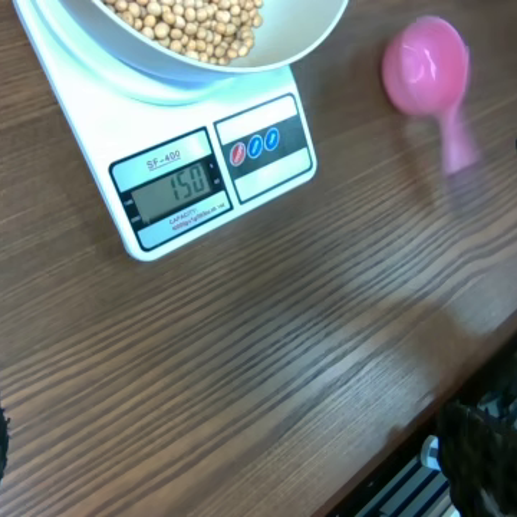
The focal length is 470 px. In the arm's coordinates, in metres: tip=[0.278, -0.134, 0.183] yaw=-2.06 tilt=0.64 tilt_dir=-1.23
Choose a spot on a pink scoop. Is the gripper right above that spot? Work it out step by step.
Pink scoop: at (425, 59)
Where the gripper would land: (80, 316)
Offset right in the image ≈ 0.261 m
Offset up in the image ≈ 0.197 m
Image right, in the arm's axes = (cos(yaw), sin(yaw)) = (cos(-2.06), sin(-2.06)) = (-0.470, -0.883)
Image up, in the arm's axes = (-sin(yaw), cos(yaw)) = (0.883, -0.470)
Move = offset right · image right + offset up · image up = 0.261 · (-0.470, -0.883) + 0.197 · (0.883, -0.470) = (0.051, -0.323) m
Goal = tip + move = (0.278, -0.134) + (0.051, -0.323) = (0.329, -0.457) m
Distance to move = √(0.051² + (-0.323)²) = 0.327 m
Lined up (within 0.02 m)? 0.327 ≥ 0.02, so no
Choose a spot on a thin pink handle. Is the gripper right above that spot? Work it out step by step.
Thin pink handle: at (460, 151)
Where the gripper would land: (80, 316)
Offset right in the image ≈ 0.342 m
Offset up in the image ≈ 0.139 m
Image right, in the arm's axes = (cos(yaw), sin(yaw)) = (cos(-2.06), sin(-2.06)) = (-0.470, -0.883)
Image up, in the arm's axes = (-sin(yaw), cos(yaw)) = (0.883, -0.470)
Move = offset right · image right + offset up · image up = 0.342 · (-0.470, -0.883) + 0.139 · (0.883, -0.470) = (-0.038, -0.367) m
Goal = tip + move = (0.278, -0.134) + (-0.038, -0.367) = (0.240, -0.501) m
Distance to move = √((-0.038)² + (-0.367)²) = 0.369 m
Lined up (within 0.02 m)? 0.369 ≥ 0.02, so no
